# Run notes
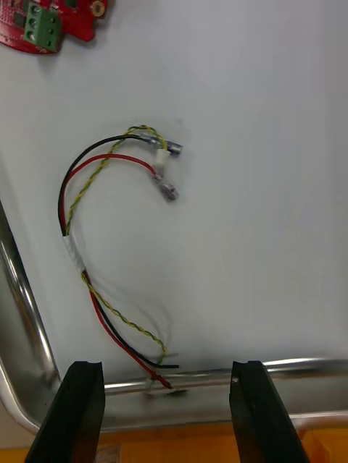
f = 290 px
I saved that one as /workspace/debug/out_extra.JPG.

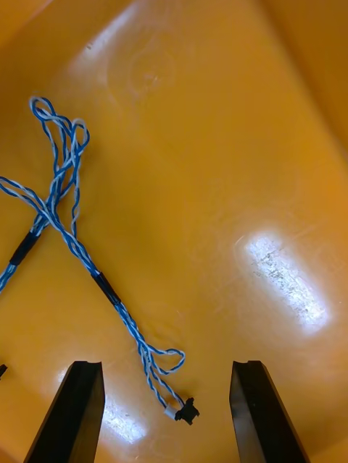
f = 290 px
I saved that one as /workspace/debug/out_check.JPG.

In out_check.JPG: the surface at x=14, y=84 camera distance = 126 mm
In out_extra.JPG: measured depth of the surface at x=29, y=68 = 148 mm
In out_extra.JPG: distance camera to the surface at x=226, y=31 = 136 mm
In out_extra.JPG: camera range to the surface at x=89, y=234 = 170 mm
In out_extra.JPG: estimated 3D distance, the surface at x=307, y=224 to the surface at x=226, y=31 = 107 mm
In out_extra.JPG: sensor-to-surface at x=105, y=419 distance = 183 mm
